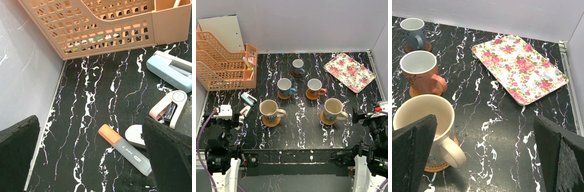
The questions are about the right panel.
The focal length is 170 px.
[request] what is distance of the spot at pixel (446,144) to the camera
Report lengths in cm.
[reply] 27 centimeters
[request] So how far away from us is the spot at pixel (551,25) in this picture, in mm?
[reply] 695 millimeters
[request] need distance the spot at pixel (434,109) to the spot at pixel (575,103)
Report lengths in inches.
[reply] 17 inches
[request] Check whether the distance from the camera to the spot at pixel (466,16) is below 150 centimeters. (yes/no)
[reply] yes
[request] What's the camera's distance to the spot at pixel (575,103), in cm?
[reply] 53 centimeters
